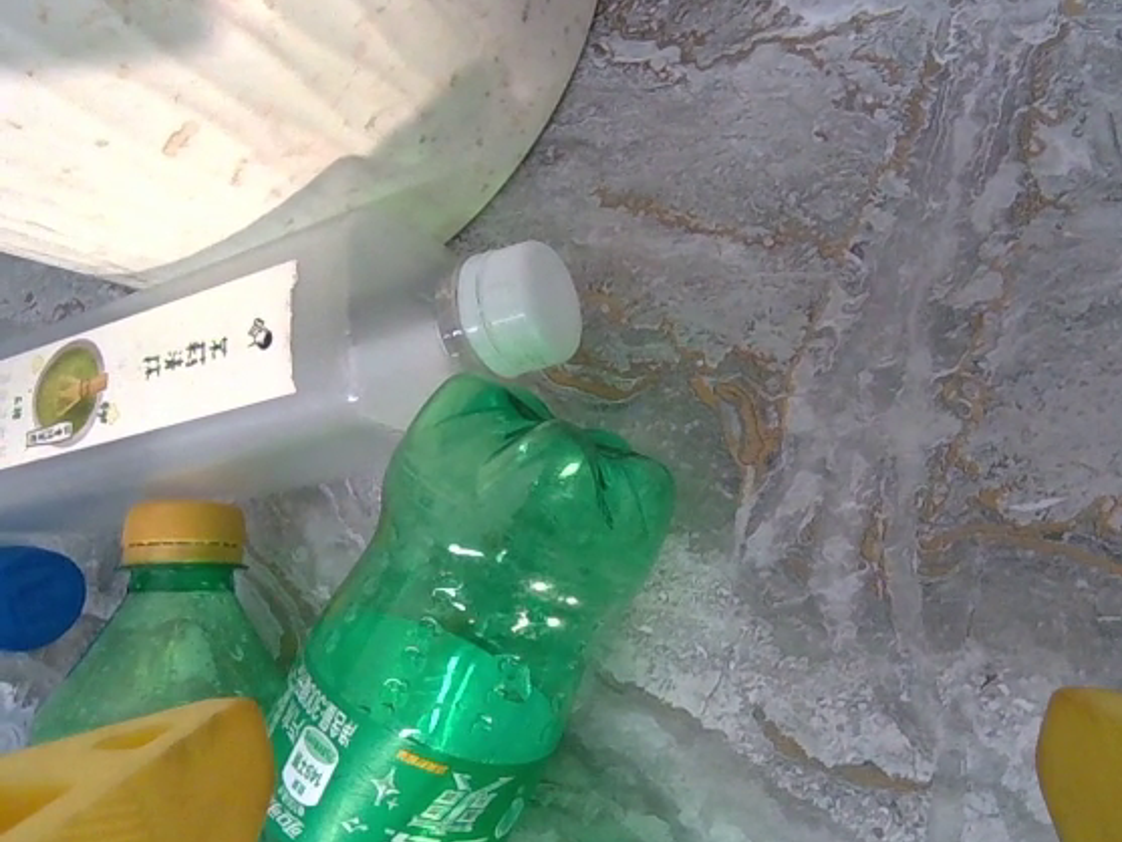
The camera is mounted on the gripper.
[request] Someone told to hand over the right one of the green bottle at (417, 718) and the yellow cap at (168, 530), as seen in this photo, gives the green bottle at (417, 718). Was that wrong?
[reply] no
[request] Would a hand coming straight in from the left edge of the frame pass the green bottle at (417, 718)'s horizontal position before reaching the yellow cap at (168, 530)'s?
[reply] no
